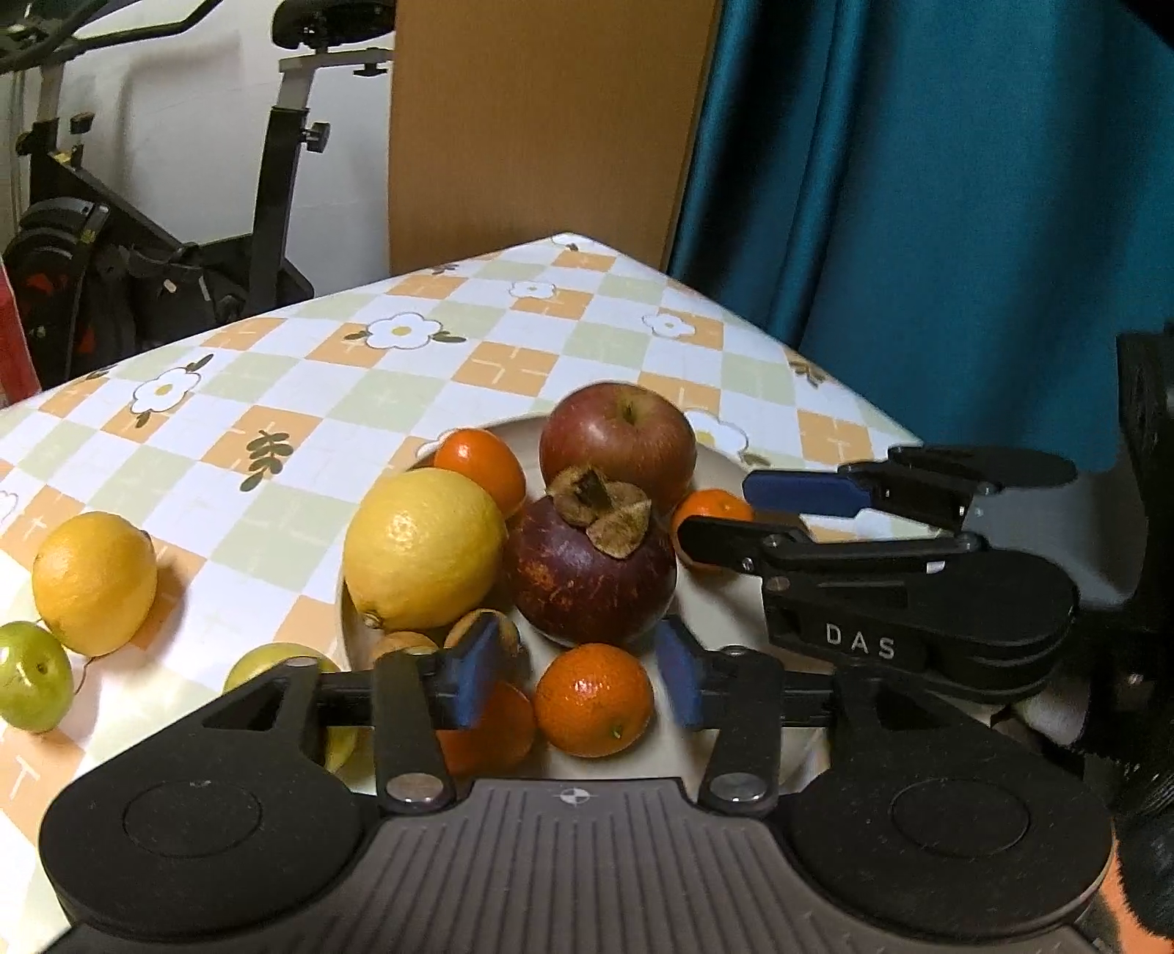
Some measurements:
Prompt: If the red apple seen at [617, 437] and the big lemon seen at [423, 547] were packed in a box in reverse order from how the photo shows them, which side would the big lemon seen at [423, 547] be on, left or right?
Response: right

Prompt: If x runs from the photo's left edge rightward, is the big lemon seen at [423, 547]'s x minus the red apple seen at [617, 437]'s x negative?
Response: yes

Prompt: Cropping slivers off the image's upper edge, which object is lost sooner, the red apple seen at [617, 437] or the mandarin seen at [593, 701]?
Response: the red apple

